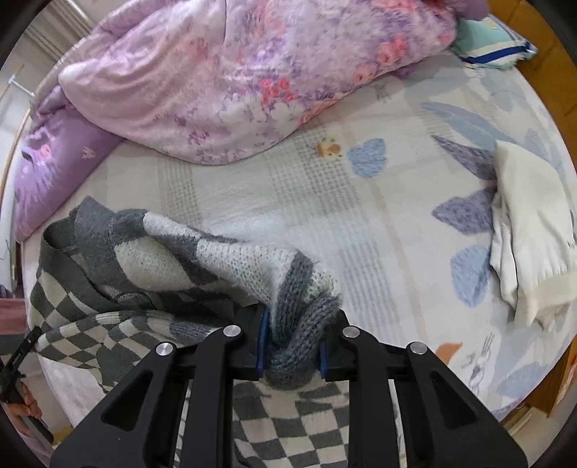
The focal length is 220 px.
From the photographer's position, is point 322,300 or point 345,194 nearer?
point 322,300

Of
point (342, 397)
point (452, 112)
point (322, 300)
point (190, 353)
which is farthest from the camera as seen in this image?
point (452, 112)

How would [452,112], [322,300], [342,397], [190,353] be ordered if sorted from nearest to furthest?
[190,353], [322,300], [342,397], [452,112]

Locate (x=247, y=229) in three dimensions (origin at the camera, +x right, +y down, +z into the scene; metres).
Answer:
(-0.054, -0.006, 0.299)

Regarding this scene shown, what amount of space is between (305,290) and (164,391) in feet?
0.225

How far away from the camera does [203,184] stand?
0.320 meters

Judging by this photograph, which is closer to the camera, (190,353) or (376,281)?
(190,353)

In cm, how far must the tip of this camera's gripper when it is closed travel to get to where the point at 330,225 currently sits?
17.4

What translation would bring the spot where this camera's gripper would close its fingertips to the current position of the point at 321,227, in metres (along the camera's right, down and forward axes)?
(0.043, -0.045, 0.159)

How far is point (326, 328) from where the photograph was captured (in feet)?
0.265

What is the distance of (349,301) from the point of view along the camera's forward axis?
0.873ft

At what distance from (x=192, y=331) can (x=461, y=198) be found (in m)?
0.379

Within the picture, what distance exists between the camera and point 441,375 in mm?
46

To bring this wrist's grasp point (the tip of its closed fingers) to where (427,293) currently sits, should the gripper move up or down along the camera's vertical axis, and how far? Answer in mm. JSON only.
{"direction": "down", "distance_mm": 45}

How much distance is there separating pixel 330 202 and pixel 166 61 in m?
0.360

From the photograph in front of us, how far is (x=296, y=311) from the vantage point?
0.297 feet

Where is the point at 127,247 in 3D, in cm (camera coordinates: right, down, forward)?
(-10.0, 0.8, 11.3)

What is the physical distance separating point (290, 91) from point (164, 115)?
21.5 centimetres

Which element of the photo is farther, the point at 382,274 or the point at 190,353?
the point at 382,274

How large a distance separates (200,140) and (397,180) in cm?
29.9

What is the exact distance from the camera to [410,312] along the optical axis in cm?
25.1

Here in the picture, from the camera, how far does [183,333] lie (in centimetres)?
11.9

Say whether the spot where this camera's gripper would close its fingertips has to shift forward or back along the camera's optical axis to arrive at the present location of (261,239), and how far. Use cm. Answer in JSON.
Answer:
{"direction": "forward", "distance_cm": 16.2}

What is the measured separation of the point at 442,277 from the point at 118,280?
357mm

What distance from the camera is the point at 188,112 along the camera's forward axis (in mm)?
286

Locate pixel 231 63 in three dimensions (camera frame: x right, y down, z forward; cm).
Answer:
(-8.3, -25.1, 24.9)

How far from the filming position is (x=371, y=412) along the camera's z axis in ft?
0.130
